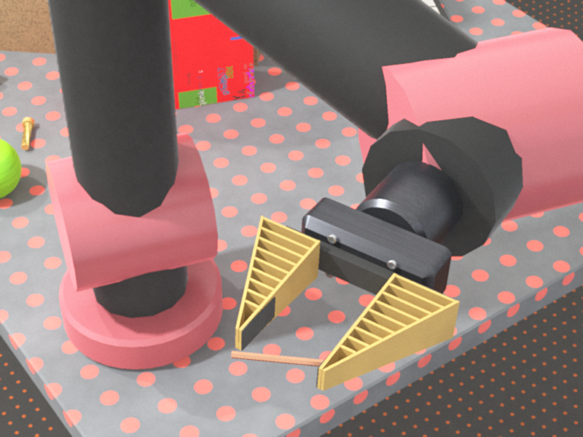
Hey, which is nearer the camera, the bolt at (27, 132) or point (95, 262)? Reply in plain English.
=> Point (95, 262), it seems.
what is distance of point (210, 14) to the camera
In mm, please. Reply in plain English.
=> Somewhere near 1171mm.
how far between point (458, 191) and the bolt at (27, 132)
In mm, please. Reply in plain English.
=> 686mm
Could you tell me how far apart point (61, 261) and point (210, 14) really are, in mm? Reply in plain English.
=> 299mm or so.
Let me know the depth of point (61, 261). In mm, please. Reply in plain English.
=> About 1059mm from the camera.
What's the z-distance of point (515, 94) from the camera, in mm? Reply in plain English.
=> Estimated at 628mm.
Distance of point (453, 290) from the lens, in mm? Reply in plain English.
=> Roughly 1030mm.
